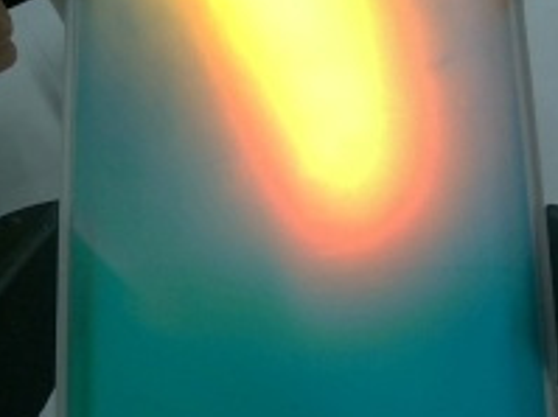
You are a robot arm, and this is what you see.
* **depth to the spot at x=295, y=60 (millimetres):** 81
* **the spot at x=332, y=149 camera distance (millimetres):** 79
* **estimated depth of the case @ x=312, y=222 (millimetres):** 77
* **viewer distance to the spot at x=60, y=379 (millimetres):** 77
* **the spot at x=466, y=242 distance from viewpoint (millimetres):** 77
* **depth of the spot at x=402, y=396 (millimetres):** 76
